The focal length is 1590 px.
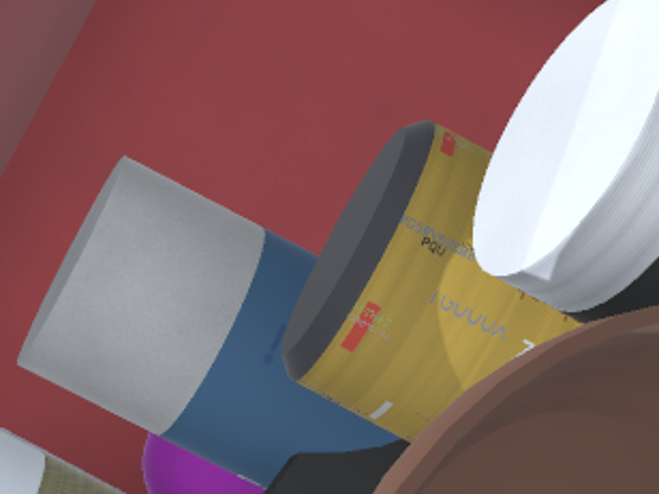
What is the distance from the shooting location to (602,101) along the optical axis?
0.947 ft

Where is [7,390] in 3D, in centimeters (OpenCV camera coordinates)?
(-9.5, 4.3, 46.5)

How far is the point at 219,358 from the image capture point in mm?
379

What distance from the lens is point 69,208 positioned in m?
0.474

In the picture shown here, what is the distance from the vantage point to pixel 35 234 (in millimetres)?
473

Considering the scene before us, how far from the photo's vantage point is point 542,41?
0.493 metres

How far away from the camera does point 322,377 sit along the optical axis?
13.53 inches

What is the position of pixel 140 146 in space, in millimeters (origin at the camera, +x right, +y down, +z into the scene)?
(-57, -31, 479)

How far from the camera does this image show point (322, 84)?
0.486 m

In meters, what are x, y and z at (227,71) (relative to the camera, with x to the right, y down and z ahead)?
(-0.031, -0.054, 0.484)

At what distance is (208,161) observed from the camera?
18.89 inches

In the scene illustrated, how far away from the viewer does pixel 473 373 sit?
33.3 cm
